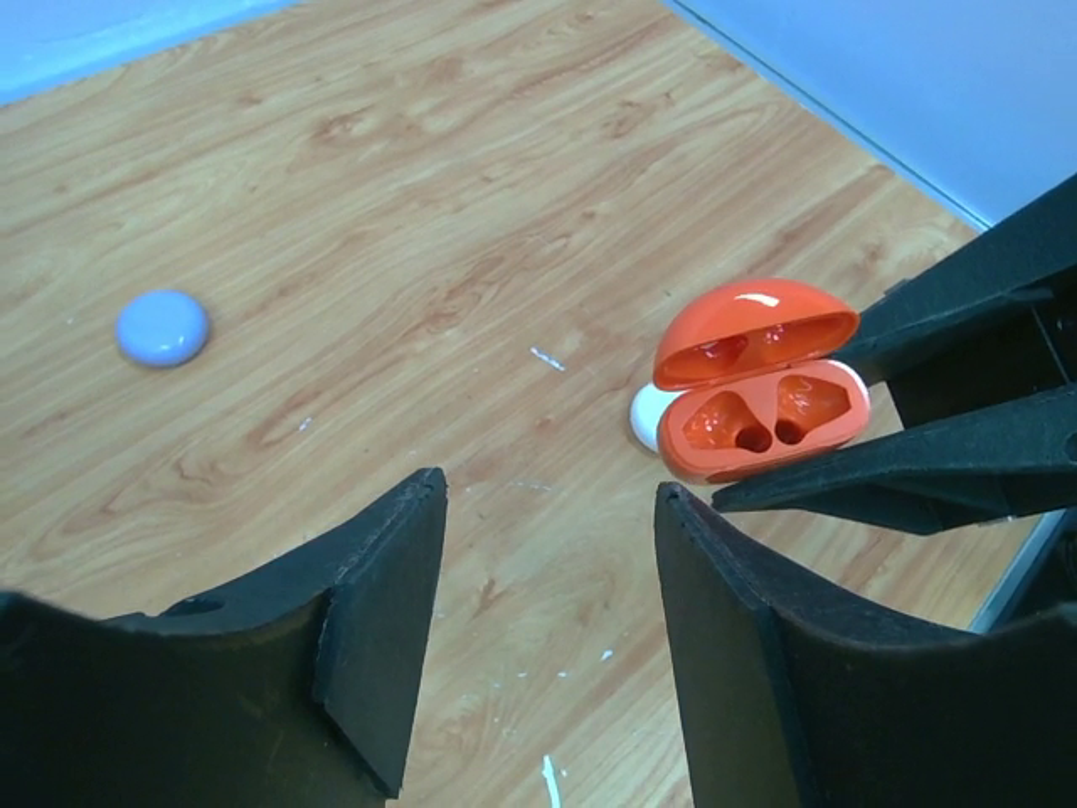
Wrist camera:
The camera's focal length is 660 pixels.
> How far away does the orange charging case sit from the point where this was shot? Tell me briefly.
Relative to the camera, the orange charging case sits at a depth of 0.149 m.
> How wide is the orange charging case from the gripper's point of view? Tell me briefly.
The orange charging case is approximately 0.042 m in width.
